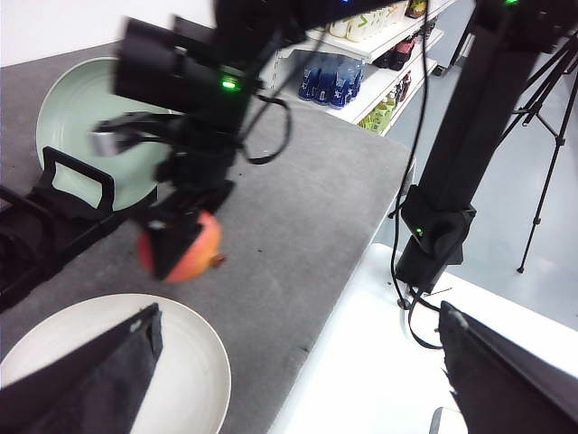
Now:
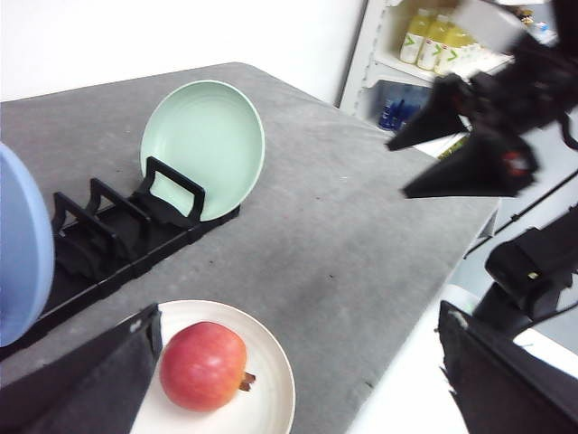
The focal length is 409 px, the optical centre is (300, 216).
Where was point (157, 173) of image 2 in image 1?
[58, 164]
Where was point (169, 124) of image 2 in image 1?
[64, 109]
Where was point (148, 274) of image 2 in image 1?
[60, 274]
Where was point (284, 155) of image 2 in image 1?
hidden
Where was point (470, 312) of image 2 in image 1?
[394, 267]
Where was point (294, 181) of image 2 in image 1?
hidden
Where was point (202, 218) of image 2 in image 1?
[115, 208]
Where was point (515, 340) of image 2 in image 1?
[435, 287]
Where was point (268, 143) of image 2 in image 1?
hidden
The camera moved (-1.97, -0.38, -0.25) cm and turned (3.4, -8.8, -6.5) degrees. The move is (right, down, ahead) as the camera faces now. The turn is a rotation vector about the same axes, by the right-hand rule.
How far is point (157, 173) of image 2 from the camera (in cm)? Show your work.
In image 1: (58, 164)
Lens distortion: small
Corrected for the turn = (58, 164) rotated by (-3.4, 8.8, 6.5) degrees = (143, 170)
Disparity in x = 143 − 157 = -14 px
Pixels from centre = 143 − 300 = -157 px
Depth = (focal length × move right − pixels from centre × move ahead) / disparity = (409 × (-1.97) − (-157) × (-0.25)) / (-14) = (-805.73 − 39.25) / (-14) = -844.98 / (-14) = 60.4 cm
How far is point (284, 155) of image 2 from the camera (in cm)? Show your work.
In image 1: hidden, so can't triangulate
Estimated depth ≈ 82.5 cm
